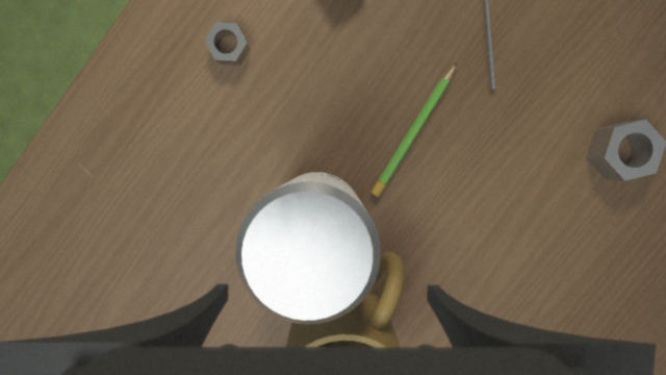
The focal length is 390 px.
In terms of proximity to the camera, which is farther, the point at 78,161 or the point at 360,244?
the point at 78,161

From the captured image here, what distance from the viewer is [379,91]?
287 millimetres

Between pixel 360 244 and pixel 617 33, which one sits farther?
pixel 617 33

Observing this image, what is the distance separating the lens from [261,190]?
29.2 centimetres

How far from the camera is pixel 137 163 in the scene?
290mm

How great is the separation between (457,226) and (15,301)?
0.34 metres

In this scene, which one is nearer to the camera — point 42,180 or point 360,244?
point 360,244

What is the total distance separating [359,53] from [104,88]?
0.623ft

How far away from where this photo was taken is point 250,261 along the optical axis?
172 millimetres

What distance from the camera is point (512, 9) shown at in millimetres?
283

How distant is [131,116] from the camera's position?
11.33 inches

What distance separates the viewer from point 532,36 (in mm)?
284

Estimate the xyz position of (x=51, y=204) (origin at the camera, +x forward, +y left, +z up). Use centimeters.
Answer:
(29.3, 21.3, -1.3)

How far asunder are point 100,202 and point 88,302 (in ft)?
0.26

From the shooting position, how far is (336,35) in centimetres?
28.4

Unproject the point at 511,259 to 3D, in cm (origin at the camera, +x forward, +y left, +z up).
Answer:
(29.7, -13.7, -5.5)

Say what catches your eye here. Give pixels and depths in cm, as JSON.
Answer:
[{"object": "nut", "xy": [224, 32], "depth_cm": 27.6}, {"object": "pencil", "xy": [413, 132], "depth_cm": 28.3}, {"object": "can", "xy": [308, 250], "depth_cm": 17.2}]

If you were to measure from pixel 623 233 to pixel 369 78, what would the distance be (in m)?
0.23
